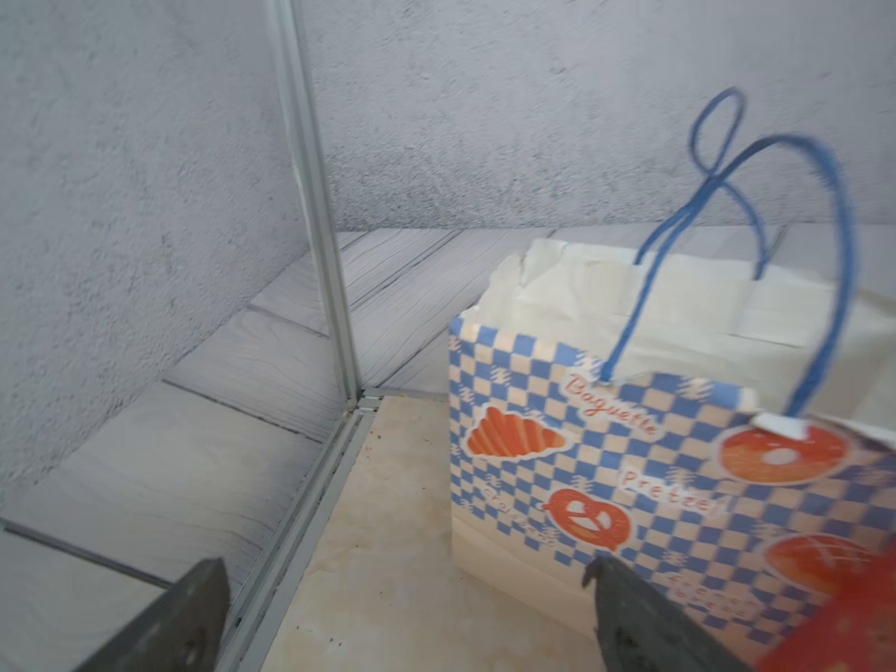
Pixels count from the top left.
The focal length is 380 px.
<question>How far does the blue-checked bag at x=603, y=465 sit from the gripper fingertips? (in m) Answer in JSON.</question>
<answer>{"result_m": 0.148}</answer>
